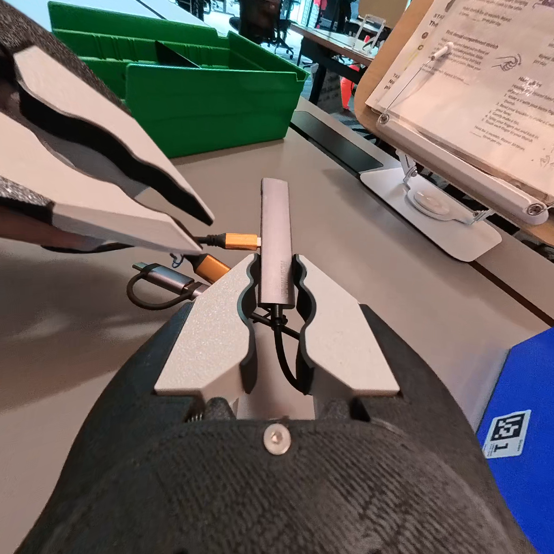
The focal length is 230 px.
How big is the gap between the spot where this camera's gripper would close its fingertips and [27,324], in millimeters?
181

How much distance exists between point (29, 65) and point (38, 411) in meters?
0.176

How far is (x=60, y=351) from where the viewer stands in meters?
0.157

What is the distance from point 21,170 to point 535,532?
258mm

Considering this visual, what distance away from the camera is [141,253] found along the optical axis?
219 millimetres

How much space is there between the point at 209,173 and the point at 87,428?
0.326 meters

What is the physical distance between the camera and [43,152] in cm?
9.0

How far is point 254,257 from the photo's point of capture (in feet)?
0.410

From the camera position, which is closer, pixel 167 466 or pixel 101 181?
pixel 167 466

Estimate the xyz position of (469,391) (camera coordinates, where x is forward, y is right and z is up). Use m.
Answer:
(0.208, 0.172, -0.103)

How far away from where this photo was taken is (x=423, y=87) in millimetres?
278

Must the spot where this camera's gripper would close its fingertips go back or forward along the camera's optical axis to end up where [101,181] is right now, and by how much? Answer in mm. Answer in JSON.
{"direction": "back", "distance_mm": 52}

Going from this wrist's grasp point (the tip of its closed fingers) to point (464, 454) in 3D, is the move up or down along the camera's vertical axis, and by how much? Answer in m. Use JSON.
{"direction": "down", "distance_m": 0.053}

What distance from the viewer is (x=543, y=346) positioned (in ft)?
0.672

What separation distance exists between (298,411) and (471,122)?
344 millimetres

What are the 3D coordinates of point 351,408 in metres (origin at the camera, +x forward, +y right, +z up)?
(0.065, 0.021, -0.037)

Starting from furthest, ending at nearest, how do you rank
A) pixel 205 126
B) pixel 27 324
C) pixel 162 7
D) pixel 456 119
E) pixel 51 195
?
pixel 162 7 → pixel 205 126 → pixel 456 119 → pixel 27 324 → pixel 51 195

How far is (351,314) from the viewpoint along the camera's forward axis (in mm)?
87

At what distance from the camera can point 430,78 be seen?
0.275 m

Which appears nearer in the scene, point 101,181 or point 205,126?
point 101,181

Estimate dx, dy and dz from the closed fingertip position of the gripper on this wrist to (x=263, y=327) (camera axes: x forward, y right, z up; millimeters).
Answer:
(49, -12, -58)

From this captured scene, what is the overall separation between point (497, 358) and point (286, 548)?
0.305 m

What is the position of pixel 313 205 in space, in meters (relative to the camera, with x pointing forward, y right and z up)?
(0.334, 0.053, 0.103)

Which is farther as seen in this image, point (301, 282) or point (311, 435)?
point (301, 282)

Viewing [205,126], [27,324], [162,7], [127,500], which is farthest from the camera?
[162,7]

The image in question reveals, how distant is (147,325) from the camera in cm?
18.1

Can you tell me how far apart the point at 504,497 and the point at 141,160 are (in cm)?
26.5
